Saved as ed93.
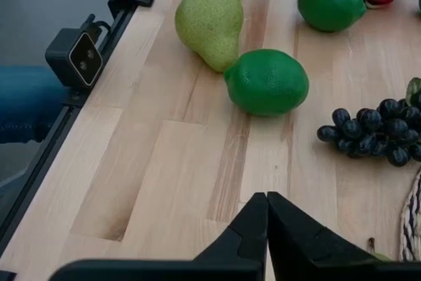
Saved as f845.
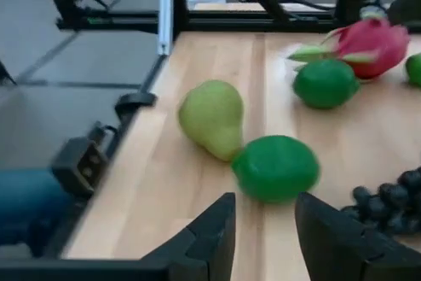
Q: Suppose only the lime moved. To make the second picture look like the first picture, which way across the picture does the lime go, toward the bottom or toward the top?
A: toward the top
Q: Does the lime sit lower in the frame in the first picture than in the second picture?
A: no
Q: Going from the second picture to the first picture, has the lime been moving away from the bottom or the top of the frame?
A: the bottom
